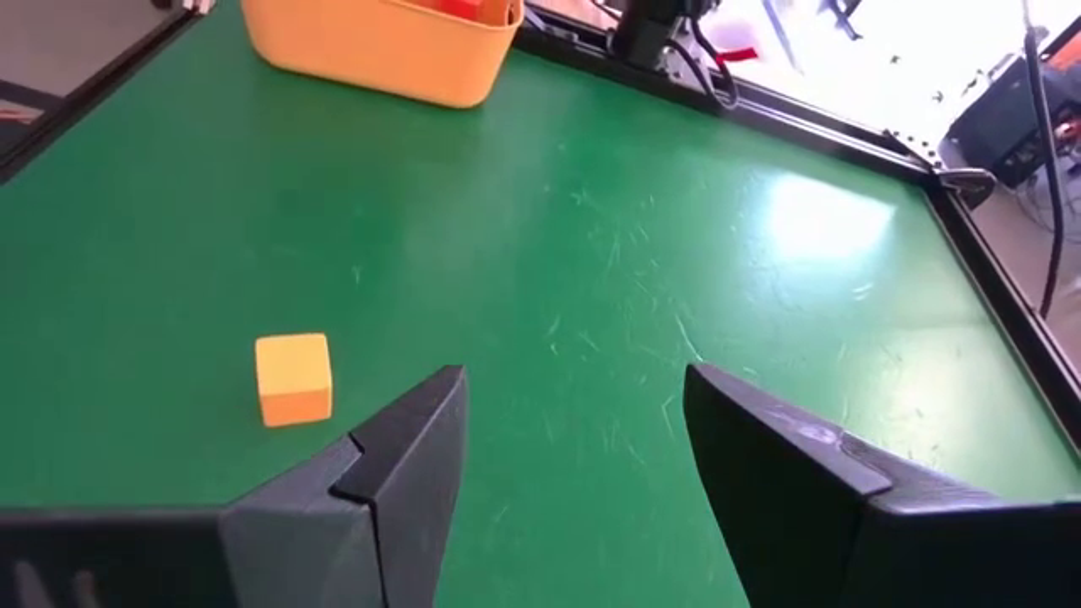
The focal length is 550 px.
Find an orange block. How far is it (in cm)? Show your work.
Position in the image: (291, 355)
Edge pixels: (289, 336), (299, 423)
Apparent size = √((299 - 289)² + (423 - 336)²) = 88 px
Real size ≈ 4.0 cm
Distance from the camera = focal length × real size / apparent size = 550 × 4.0 / 88 = 25.0 cm
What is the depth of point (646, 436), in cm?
30.3
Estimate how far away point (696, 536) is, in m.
0.275
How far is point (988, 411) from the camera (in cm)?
40.6
